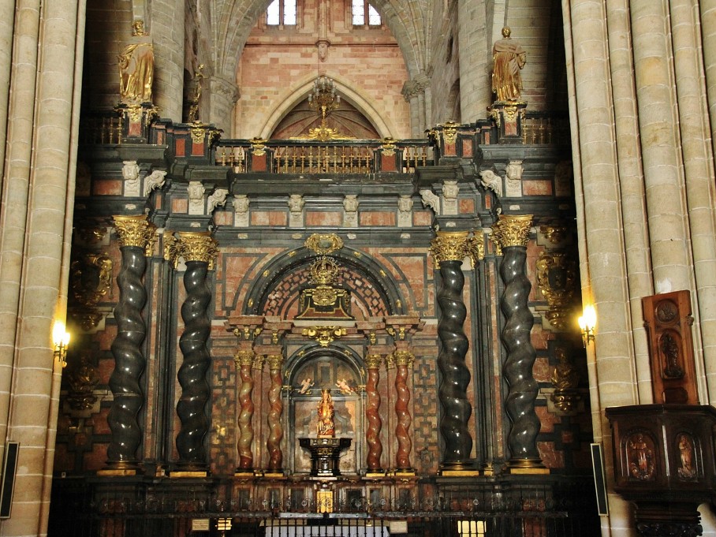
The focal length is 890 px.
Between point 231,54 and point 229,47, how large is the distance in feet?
0.76

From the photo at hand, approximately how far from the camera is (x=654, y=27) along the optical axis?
12367 mm

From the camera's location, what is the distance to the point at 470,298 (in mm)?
19539

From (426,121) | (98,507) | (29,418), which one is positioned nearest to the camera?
(29,418)

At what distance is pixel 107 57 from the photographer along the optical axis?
20993mm

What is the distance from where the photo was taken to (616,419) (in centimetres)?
1064

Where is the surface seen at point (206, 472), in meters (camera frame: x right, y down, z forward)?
(-3.06, 4.14, 17.97)

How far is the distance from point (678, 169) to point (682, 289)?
1.67 m

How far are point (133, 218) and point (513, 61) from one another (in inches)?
345

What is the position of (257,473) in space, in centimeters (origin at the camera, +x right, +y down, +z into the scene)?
(-212, 431, 1870)

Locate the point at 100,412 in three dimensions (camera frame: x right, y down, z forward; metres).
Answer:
(-5.32, 2.98, 18.30)

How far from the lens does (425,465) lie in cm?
1913

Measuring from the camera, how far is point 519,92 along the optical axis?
1922cm

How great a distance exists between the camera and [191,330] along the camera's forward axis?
745 inches

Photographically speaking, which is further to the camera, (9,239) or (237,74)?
(237,74)

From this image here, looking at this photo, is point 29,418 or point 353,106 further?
point 353,106

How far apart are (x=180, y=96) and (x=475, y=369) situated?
9984 mm

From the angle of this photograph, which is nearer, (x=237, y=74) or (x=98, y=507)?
(x=98, y=507)

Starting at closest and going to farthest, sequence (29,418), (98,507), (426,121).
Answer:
(29,418) < (98,507) < (426,121)

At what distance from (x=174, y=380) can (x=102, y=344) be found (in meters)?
1.69

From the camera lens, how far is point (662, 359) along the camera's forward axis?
10969 mm

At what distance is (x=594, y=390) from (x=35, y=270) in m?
7.83

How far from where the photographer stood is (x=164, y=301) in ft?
62.7
